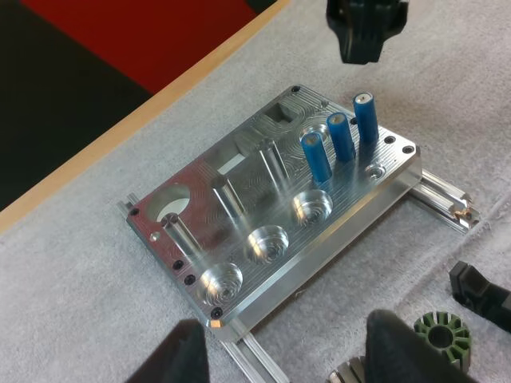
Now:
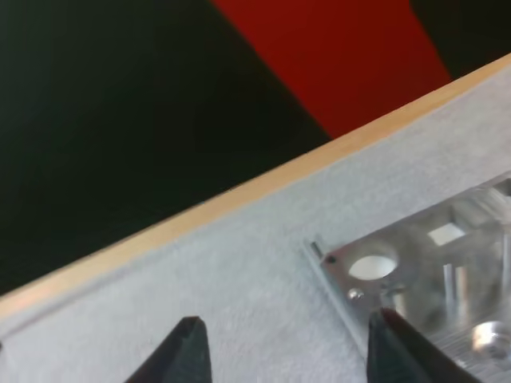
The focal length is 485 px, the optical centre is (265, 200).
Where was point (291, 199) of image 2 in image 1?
[109, 168]
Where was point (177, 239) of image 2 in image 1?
[3, 235]
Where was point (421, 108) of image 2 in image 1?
[219, 56]
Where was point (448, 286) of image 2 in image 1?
[225, 207]
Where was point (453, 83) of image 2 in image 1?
[244, 27]
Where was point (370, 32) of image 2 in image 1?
out of view
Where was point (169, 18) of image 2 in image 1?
out of view
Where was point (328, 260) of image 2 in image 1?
[132, 213]
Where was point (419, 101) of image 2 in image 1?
[217, 50]
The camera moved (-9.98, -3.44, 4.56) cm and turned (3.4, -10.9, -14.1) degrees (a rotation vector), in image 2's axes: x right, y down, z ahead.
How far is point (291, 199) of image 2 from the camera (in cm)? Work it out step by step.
In image 1: (109, 168)
Lens distortion: small
Corrected for the turn = (109, 168) rotated by (-3.4, 10.9, 14.1) degrees = (214, 173)
Disparity in x = 214 - 291 = -77 px
Pixels from centre = 214 - 265 = -51 px
Depth = (focal length · move right - pixels from centre · move ahead) / disparity = (485 · (-9.98) - (-51) · 4.56) / (-77) = (-4840.3 - (-232.56)) / (-77) = -4607.74 / (-77) = 59.8 cm
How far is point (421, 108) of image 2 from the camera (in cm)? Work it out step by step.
In image 1: (219, 56)
Lens distortion: small
Corrected for the turn = (219, 56) rotated by (-3.4, 10.9, 14.1) degrees = (343, 90)
Disparity in x = 343 - 421 = -78 px
Pixels from centre = 343 - 265 = 78 px
Depth = (focal length · move right - pixels from centre · move ahead) / disparity = (485 · (-9.98) - 78 · 4.56) / (-78) = (-4840.3 - 355.68) / (-78) = -5195.98 / (-78) = 66.6 cm
